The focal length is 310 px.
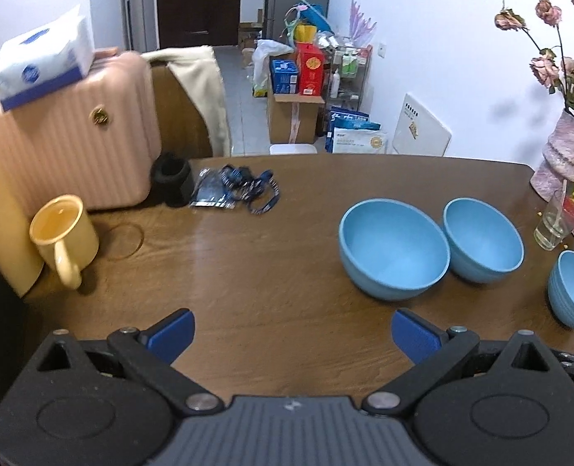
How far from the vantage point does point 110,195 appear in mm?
457

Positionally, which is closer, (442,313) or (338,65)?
(442,313)

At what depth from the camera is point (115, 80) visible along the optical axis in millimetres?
337

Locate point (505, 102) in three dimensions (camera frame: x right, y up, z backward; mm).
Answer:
(767, 465, -826)

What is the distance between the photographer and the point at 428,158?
685 mm

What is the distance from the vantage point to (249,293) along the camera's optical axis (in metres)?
0.408

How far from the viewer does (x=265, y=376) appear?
1.085ft

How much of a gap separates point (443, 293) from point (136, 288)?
17.63 inches

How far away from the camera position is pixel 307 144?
6.922 ft

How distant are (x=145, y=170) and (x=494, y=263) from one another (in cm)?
60.0

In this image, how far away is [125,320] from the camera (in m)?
0.362

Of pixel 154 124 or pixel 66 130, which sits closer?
pixel 66 130

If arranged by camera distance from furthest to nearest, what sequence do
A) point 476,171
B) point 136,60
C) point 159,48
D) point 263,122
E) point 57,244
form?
point 159,48
point 263,122
point 476,171
point 136,60
point 57,244

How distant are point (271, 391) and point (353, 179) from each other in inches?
16.73

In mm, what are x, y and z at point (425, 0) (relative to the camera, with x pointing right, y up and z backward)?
(672, 1153, -1100)

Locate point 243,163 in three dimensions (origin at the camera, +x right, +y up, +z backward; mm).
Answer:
(-87, 138, -605)

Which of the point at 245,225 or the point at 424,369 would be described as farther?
the point at 245,225

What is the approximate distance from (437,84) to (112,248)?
1.426 m

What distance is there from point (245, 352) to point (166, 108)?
0.566 meters

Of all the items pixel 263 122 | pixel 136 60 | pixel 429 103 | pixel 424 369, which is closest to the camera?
pixel 424 369

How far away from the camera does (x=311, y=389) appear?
0.323 meters

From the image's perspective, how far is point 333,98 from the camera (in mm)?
2030

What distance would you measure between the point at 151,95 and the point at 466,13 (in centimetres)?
124.2
